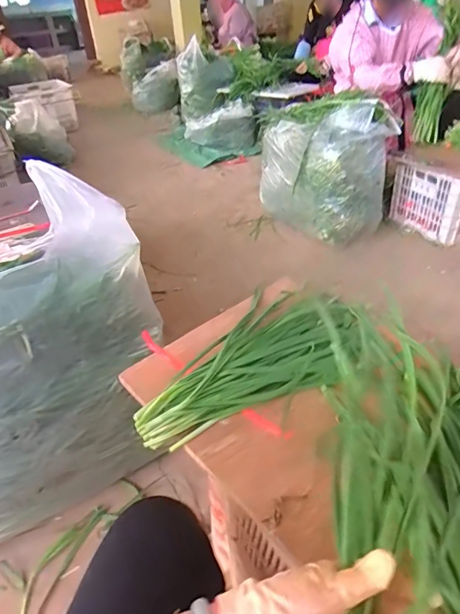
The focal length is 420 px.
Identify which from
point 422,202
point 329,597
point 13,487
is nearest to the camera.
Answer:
point 329,597

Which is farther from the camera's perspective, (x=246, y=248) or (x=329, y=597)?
(x=246, y=248)

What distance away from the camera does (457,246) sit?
1.69 m

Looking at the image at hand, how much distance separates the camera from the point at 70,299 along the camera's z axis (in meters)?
0.74

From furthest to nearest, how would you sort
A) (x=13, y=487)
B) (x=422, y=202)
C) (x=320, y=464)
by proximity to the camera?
1. (x=422, y=202)
2. (x=13, y=487)
3. (x=320, y=464)

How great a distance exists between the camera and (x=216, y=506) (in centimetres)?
63.8

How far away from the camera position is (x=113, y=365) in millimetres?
831

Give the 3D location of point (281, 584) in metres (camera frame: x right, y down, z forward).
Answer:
(0.041, 0.221, 0.337)

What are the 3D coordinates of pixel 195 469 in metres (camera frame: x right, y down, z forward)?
(-0.080, 0.369, 0.963)

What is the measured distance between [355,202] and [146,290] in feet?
3.41

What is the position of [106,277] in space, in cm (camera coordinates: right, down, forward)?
(-23.2, -5.5, 79.3)

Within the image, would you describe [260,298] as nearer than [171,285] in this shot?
Yes

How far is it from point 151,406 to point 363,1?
1.84 meters

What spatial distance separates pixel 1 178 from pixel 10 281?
1553mm

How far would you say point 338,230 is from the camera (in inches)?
65.93

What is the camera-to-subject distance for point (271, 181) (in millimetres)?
1883

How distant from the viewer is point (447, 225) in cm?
167.3

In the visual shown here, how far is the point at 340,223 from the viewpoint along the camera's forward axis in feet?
5.39

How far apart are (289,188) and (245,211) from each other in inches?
11.69

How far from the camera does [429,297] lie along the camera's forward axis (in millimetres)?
1379

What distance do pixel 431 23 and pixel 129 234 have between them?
5.664 ft

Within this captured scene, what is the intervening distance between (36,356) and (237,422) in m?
0.38

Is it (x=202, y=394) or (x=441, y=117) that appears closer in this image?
(x=202, y=394)
